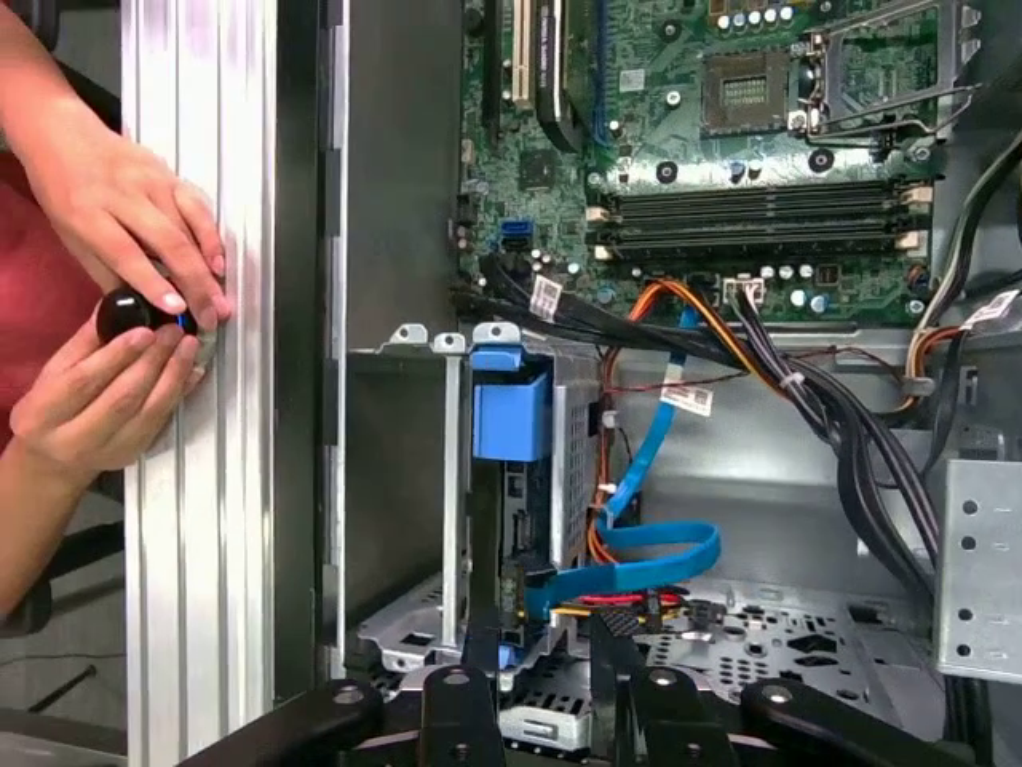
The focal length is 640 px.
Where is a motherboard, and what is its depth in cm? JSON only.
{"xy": [719, 144], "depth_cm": 33.0}
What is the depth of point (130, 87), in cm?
49.0
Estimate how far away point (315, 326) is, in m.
0.228
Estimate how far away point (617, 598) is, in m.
0.223
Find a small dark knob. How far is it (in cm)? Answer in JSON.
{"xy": [122, 312], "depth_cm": 41.3}
